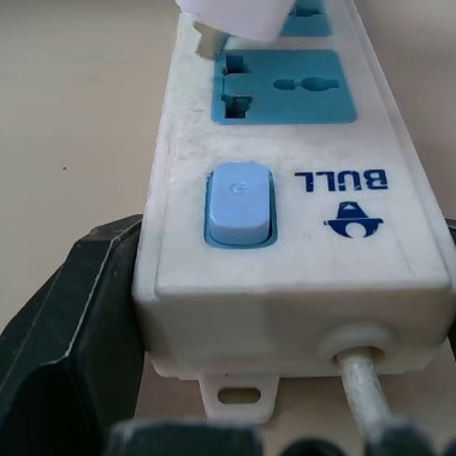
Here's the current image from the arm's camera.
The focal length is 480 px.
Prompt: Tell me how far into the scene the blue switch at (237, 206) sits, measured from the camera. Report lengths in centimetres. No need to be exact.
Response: 8 cm or so.

